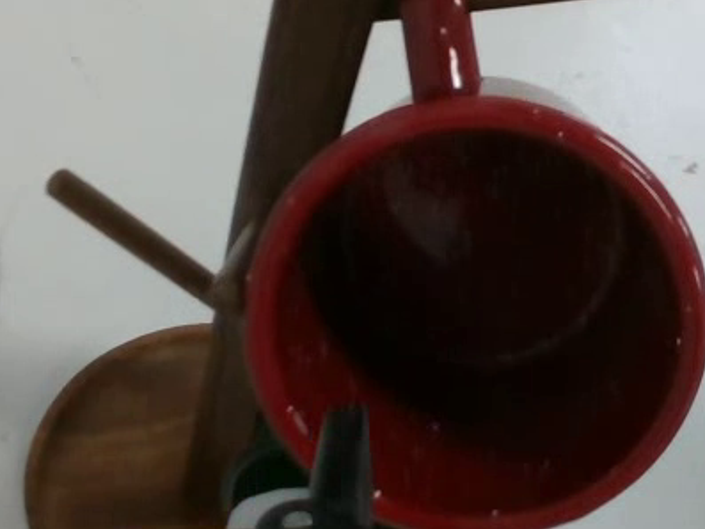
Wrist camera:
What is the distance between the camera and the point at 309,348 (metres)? 0.262 m
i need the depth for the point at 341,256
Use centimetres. 30.1 cm
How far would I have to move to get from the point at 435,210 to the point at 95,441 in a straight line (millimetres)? 201 mm
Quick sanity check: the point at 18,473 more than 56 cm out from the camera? no
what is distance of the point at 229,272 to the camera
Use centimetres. 24.2 cm
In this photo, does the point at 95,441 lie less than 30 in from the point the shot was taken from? yes
